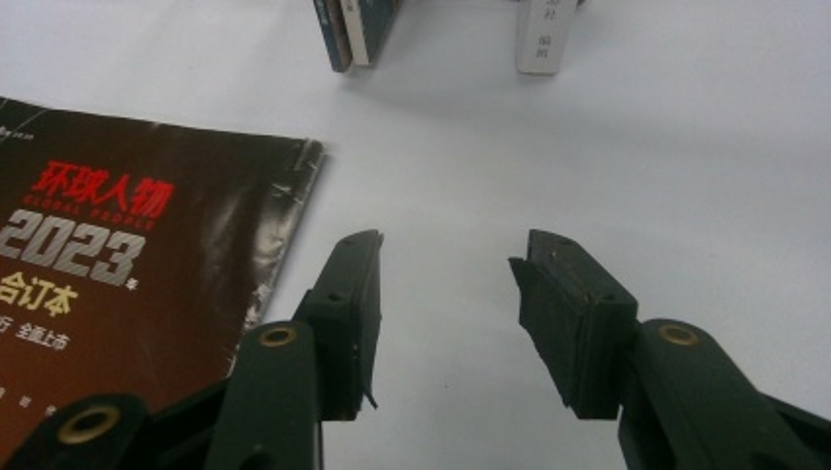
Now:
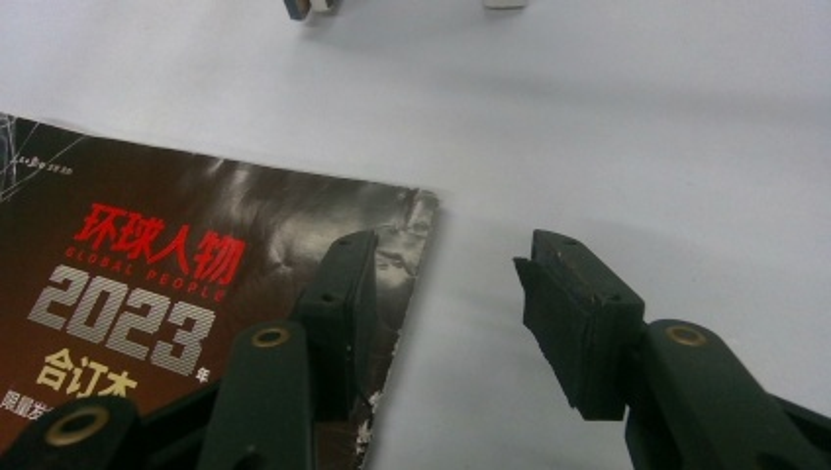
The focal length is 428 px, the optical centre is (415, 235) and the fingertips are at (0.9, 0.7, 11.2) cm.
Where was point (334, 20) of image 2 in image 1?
[372, 73]
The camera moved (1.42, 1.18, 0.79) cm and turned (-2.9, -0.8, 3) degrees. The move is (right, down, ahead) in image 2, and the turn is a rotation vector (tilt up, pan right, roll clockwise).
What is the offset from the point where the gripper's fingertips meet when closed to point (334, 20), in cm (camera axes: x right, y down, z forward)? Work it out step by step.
In image 1: (372, 73)
Lens distortion: small
Without the rotation = (372, 73) rotated by (2.9, 0.8, -3) degrees = (368, 50)
Disparity in x = 368 − 334 = 34 px
Pixels from centre = 368 − 415 = -47 px
Depth = (focal length × move right − pixels from centre × move ahead) / disparity = (428 × 1.42 − (-47) × 0.79) / 34 = (607.76 − (-37.13)) / 34 = 644.89 / 34 = 19.0 cm
Right of the camera ≈ -3.6 cm
Down from the camera ≈ -9.7 cm
Offset = (right, down, depth) − fingertips = (-3.6, -9.7, 19.0) − (0.9, 0.7, 11.2) = (-4.5, -10.4, 7.8) cm
Between the fingers? no
